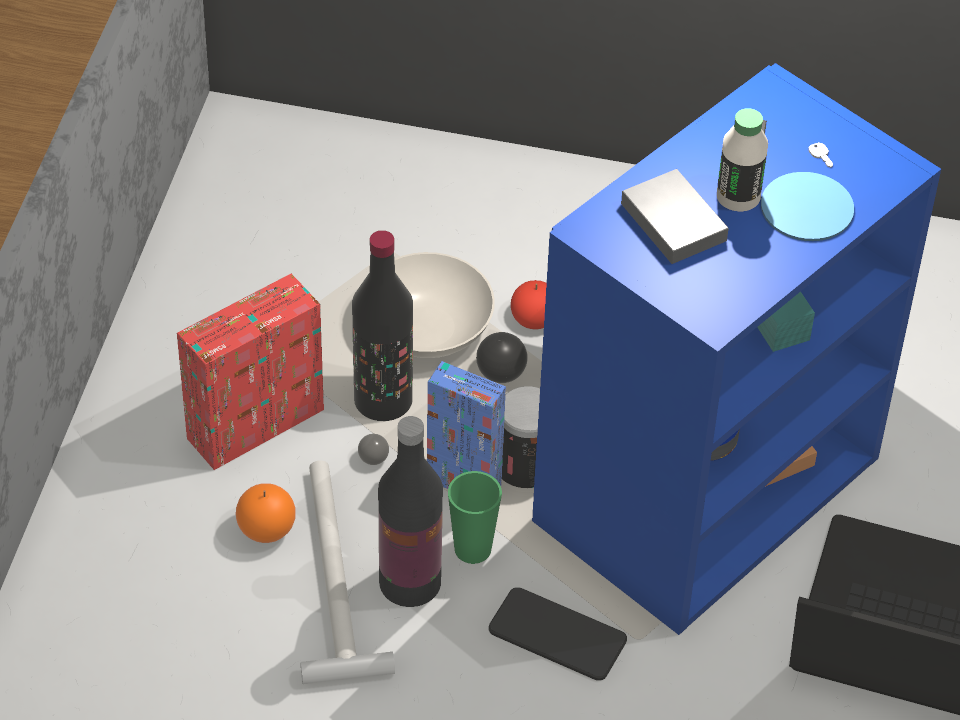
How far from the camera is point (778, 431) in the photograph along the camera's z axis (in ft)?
10.496

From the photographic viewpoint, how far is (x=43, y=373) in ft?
10.706

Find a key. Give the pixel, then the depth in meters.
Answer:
(820, 153), 3.023 meters

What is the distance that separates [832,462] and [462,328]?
1.711 ft

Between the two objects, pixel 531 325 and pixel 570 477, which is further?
pixel 531 325

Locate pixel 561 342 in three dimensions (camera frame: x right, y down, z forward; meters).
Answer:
(0.093, -0.020, 3.048)

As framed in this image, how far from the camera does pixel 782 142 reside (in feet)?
9.966

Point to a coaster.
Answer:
(807, 206)

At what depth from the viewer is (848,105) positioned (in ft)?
11.740

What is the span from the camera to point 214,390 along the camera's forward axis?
3266mm

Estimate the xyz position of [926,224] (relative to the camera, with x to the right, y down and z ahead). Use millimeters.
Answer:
(515, -156, 3077)

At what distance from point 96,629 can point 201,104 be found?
0.901 metres

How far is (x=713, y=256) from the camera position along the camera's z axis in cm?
292.0

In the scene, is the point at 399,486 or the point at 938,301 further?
the point at 938,301

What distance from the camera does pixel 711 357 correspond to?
284.4 cm

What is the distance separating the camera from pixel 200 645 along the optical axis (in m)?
3.203

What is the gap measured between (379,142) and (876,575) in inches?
38.58

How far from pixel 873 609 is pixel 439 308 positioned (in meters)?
0.721

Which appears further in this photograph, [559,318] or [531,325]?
[531,325]
